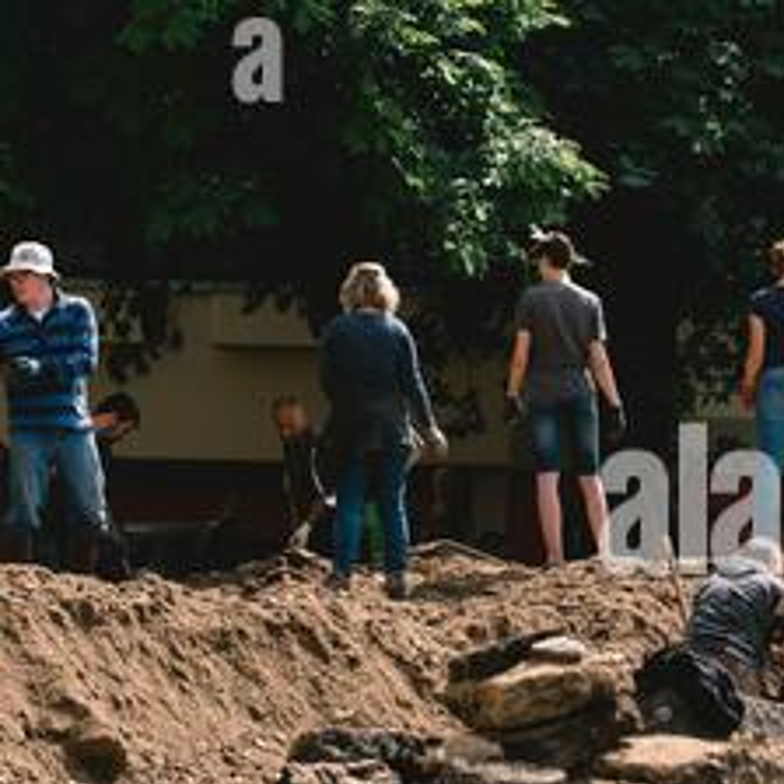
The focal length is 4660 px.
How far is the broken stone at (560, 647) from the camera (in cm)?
1862.5
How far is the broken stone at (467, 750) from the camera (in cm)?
1828.1
